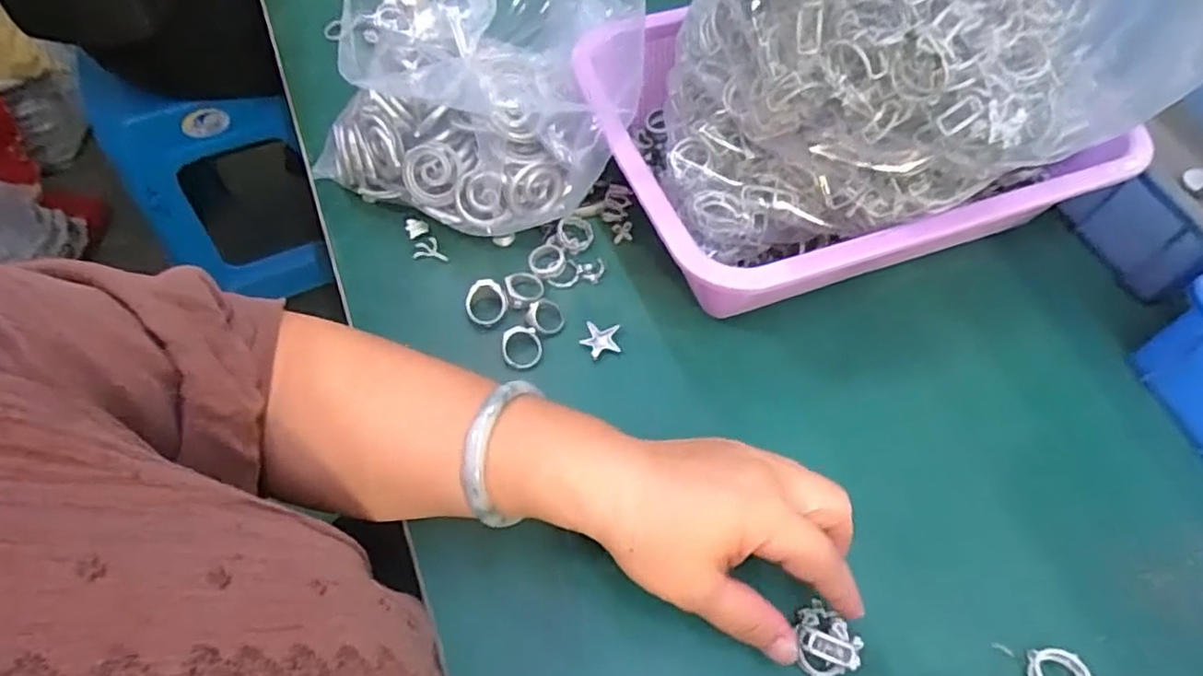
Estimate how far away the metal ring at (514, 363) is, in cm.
39.1
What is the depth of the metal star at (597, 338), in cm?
39.9
